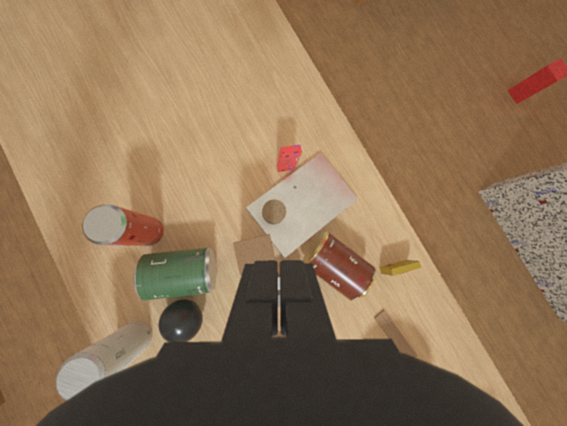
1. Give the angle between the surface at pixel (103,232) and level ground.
0 deg
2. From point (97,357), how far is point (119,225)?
15.7cm
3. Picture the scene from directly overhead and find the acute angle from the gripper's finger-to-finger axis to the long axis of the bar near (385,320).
54 deg
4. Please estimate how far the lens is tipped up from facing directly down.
11 deg
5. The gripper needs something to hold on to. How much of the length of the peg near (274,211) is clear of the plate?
2.0cm
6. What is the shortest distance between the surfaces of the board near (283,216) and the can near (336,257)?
0.8cm
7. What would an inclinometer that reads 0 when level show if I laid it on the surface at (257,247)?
0 deg
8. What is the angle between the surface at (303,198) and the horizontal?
0 deg
